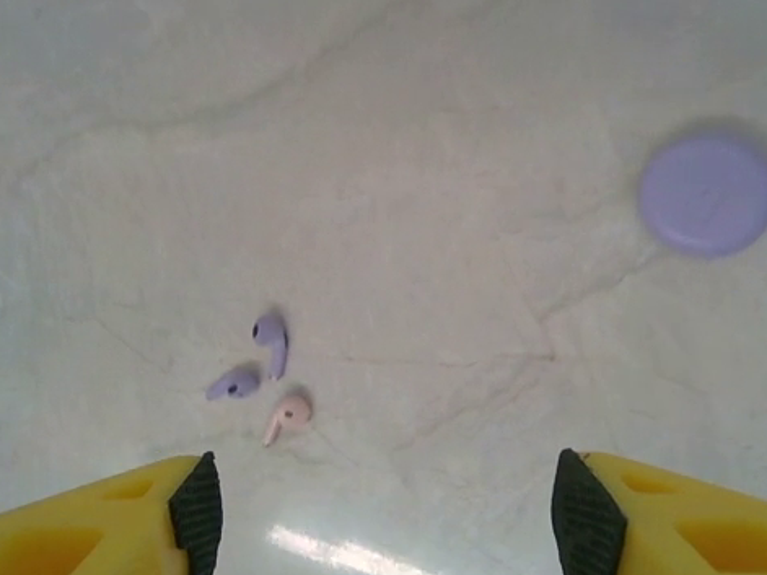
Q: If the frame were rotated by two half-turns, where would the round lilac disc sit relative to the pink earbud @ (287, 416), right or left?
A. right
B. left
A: A
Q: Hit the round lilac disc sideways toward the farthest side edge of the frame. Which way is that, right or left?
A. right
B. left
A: B
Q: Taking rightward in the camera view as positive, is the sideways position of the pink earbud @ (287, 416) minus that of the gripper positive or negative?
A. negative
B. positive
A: A
